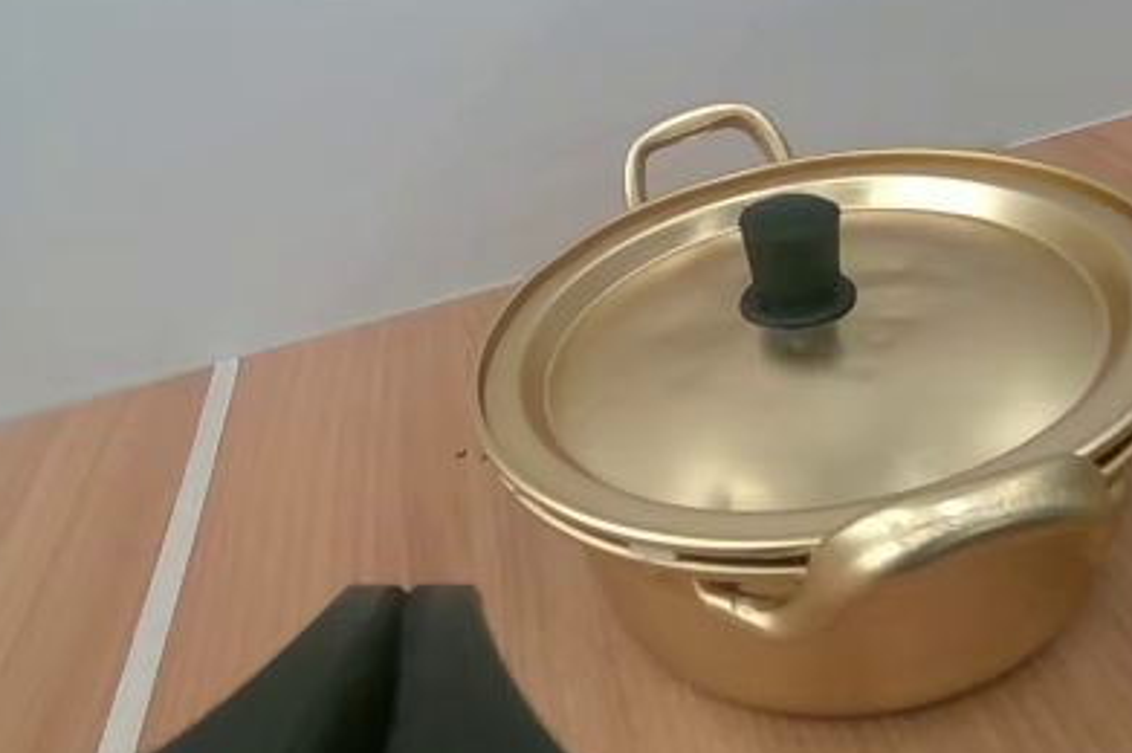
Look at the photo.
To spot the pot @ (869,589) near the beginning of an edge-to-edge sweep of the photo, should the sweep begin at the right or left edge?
right
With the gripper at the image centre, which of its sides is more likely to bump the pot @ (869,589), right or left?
right
